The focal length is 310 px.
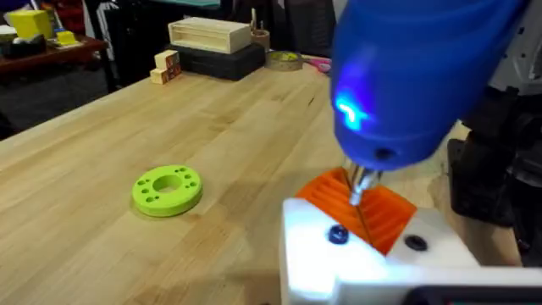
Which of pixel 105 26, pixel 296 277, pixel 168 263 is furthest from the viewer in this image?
pixel 105 26

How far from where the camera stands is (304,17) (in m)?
1.395

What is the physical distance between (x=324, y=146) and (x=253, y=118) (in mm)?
162

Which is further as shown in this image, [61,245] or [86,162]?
[86,162]

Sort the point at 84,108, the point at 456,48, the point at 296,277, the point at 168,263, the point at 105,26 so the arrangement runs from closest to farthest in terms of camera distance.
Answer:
the point at 456,48, the point at 296,277, the point at 168,263, the point at 84,108, the point at 105,26

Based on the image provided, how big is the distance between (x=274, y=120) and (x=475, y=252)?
38.5 centimetres

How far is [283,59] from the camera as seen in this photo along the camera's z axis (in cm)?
87.2

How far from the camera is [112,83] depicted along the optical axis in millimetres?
2501

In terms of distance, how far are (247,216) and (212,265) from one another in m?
0.081

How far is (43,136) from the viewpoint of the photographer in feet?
1.756

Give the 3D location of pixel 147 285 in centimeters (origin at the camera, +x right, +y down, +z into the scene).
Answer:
(-12.0, 13.0, 30.7)

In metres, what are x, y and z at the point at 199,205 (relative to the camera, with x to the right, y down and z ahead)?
(-0.091, 0.065, 0.405)

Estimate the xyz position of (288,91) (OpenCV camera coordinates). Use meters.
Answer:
(0.047, -0.152, 0.736)

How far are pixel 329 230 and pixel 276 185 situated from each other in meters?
0.326

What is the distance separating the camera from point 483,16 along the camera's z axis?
0.066 metres

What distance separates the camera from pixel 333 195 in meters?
0.147

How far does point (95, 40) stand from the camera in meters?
1.418

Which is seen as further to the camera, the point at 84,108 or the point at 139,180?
the point at 84,108

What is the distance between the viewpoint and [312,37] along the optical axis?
56.37 inches

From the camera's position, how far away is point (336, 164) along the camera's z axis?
1.612ft

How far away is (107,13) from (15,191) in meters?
2.047

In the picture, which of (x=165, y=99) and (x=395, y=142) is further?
(x=165, y=99)

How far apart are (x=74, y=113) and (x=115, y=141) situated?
15.8 cm
